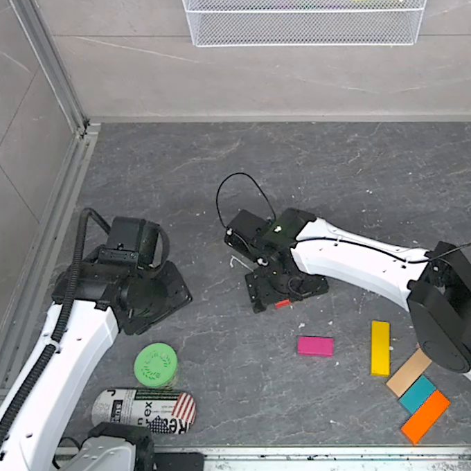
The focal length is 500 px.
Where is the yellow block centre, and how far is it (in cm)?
(379, 352), 86.1 cm
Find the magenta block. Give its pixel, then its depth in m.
(314, 347), 0.881 m
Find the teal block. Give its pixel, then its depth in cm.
(418, 394), 82.1 cm
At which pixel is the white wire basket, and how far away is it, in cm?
(341, 3), 90.8 cm
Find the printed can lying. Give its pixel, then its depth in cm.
(161, 411), 78.2 cm
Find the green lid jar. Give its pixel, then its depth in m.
(155, 365), 0.818 m
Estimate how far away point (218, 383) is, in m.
0.845
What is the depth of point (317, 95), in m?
1.223
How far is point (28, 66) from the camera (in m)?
1.063
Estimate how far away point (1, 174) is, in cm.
96.5
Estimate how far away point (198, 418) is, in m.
0.807
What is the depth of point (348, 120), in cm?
123.9
